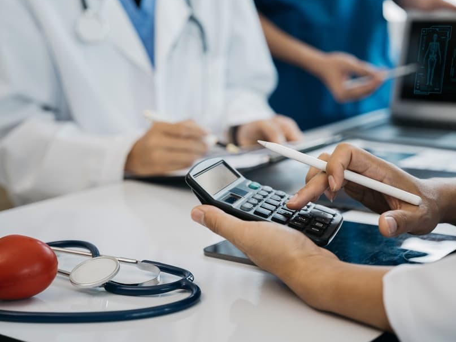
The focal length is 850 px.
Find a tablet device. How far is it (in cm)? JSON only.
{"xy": [371, 246], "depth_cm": 83.5}
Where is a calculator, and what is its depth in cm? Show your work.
Location: (259, 200)
Edges: (187, 173), (338, 230)
Span in the image = √((338 - 187)² + (230 - 173)²) = 161 px
True span ≈ 15.3 cm
Depth = focal length · true span / span in the image = 850 · 15.3 / 161 = 80.8 cm
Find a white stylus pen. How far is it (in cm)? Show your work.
Location: (346, 174)
Edges: (257, 141), (421, 202)
Span in the image = √((421 - 257)² + (202 - 141)²) = 175 px
True span ≈ 16.4 cm
Depth = focal length · true span / span in the image = 850 · 16.4 / 175 = 79.7 cm
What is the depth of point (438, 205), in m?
0.847
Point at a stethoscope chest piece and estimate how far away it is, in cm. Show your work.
Location: (94, 272)
Edges: (70, 280), (119, 263)
Span in the image = √((119 - 70)² + (280 - 263)²) = 52 px
True span ≈ 4.6 cm
Depth = focal length · true span / span in the image = 850 · 4.6 / 52 = 75.2 cm
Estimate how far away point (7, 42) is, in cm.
116.6
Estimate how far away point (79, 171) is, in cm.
114.4
